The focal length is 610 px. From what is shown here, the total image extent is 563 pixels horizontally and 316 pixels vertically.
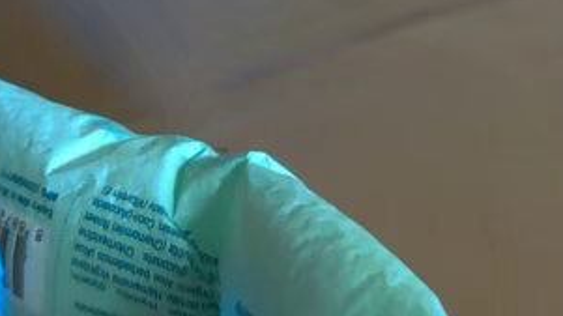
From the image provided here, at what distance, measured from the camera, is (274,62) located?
227 mm

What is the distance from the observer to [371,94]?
0.22 metres

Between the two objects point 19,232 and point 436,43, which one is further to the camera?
point 436,43

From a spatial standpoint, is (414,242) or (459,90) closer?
(459,90)

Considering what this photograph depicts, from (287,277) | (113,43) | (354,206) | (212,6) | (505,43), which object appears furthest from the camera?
(354,206)

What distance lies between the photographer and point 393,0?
7.82 inches

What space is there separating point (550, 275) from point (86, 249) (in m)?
0.22

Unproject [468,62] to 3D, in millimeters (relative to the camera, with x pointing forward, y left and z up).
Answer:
(205, -64, 32)

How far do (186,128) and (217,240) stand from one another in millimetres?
171

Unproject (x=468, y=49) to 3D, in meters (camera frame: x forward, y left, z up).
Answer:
(0.202, -0.063, 0.036)

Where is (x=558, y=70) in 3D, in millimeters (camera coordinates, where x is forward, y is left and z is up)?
(198, -92, 29)

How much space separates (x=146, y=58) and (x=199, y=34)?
0.03m

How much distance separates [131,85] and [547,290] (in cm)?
20.1

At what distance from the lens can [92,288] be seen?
97mm

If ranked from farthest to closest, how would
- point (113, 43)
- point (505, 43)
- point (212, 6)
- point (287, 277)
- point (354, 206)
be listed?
1. point (354, 206)
2. point (113, 43)
3. point (212, 6)
4. point (505, 43)
5. point (287, 277)

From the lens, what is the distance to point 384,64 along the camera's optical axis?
214 mm

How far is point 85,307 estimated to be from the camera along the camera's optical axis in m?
0.10

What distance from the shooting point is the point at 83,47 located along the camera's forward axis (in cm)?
24.5

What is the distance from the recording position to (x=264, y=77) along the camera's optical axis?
0.23 meters

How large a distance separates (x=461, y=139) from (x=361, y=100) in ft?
0.13

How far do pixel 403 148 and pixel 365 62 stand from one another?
40mm

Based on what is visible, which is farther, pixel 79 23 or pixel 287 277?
pixel 79 23

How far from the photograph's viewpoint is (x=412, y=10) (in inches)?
7.82
